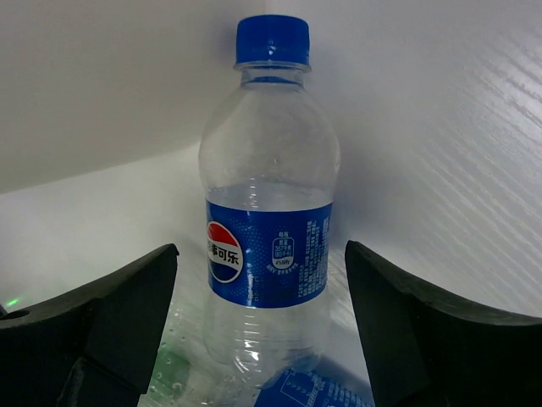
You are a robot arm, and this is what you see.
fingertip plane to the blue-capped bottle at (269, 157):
1.8 centimetres
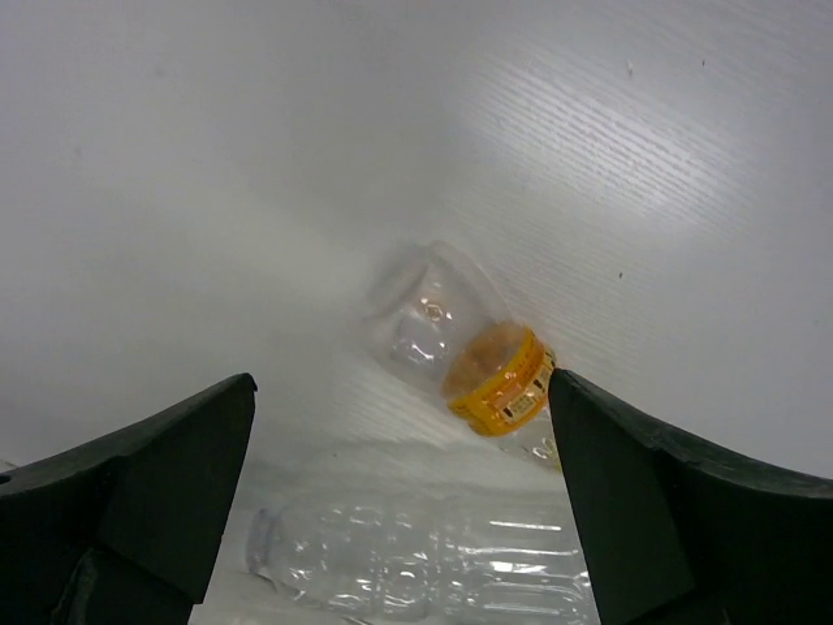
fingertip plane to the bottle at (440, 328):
9.3 centimetres
